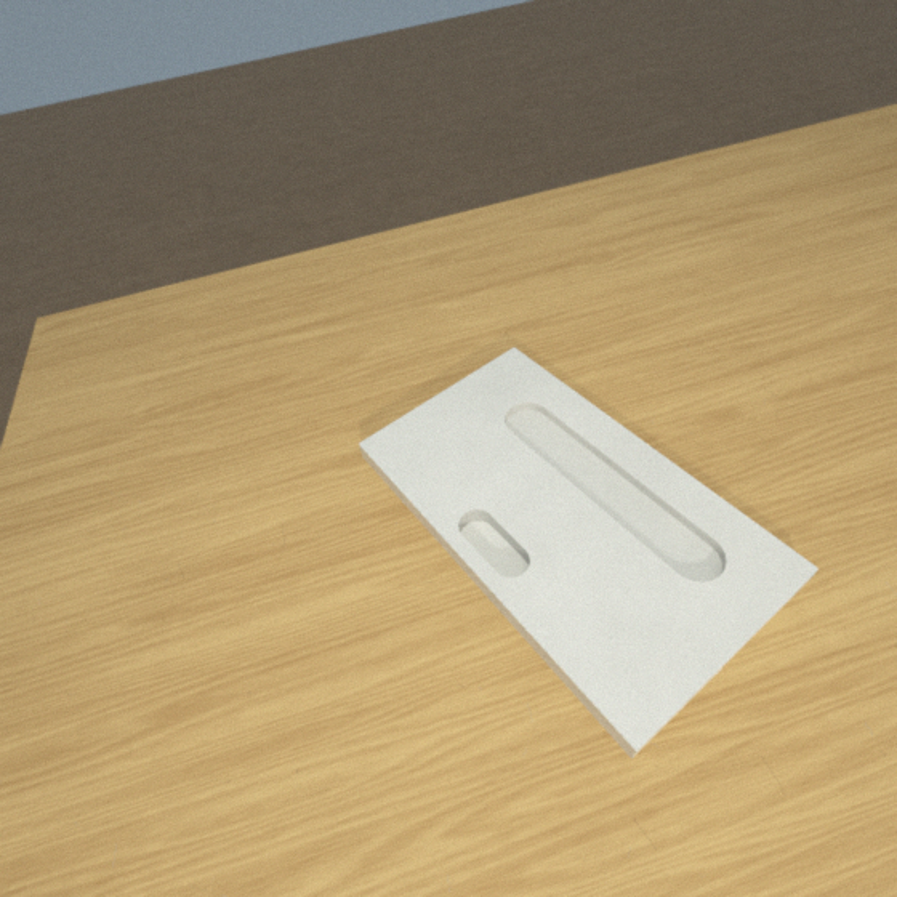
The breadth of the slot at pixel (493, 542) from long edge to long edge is 0.7 inches.
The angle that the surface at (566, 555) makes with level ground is 0°.
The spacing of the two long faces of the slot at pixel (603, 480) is 1.0 inches.
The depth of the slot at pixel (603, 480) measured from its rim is 0.3 inches.
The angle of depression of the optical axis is 51°.
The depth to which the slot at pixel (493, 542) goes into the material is 0.4 inches.
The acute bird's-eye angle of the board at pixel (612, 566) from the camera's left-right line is 53°.
